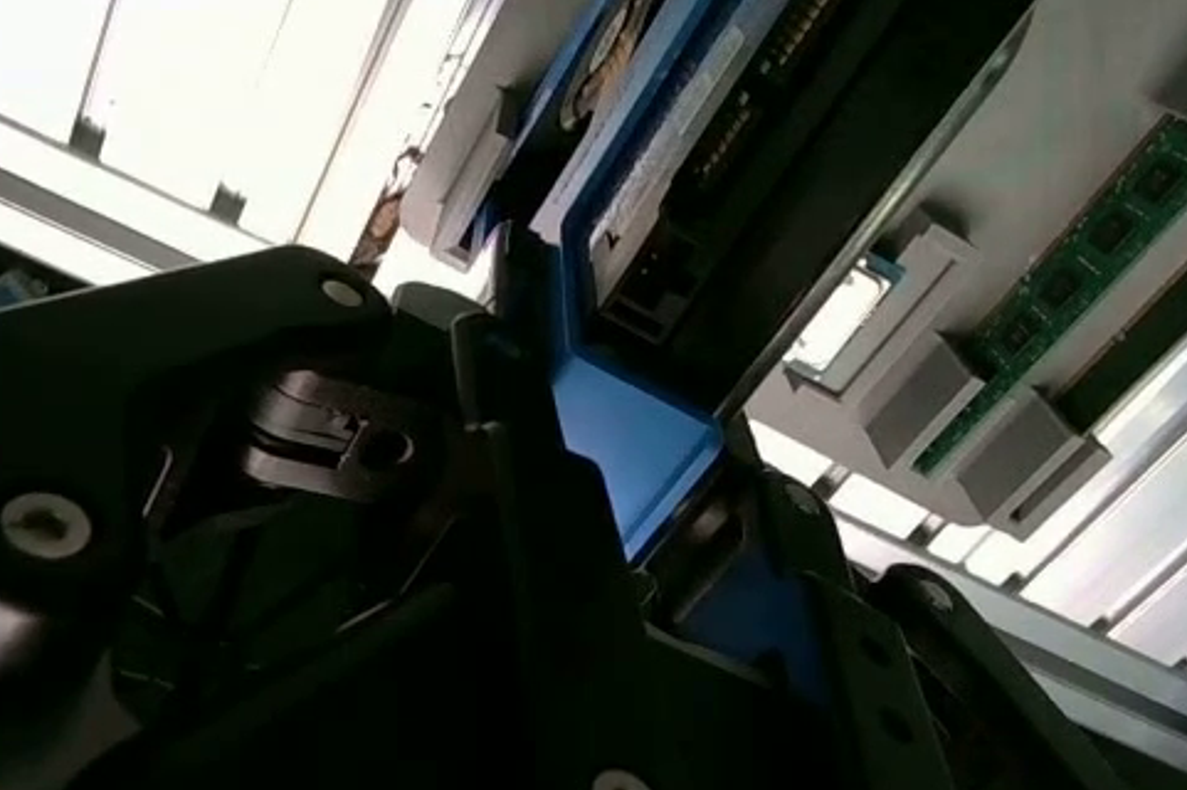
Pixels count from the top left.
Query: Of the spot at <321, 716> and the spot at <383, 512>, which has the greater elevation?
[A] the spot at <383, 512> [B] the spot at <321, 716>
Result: B
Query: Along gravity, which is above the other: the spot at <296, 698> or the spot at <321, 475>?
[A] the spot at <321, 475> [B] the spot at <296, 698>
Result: B
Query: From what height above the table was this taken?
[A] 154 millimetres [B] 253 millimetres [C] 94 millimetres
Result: B
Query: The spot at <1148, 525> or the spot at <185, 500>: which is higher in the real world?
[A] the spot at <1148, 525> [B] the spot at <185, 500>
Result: B
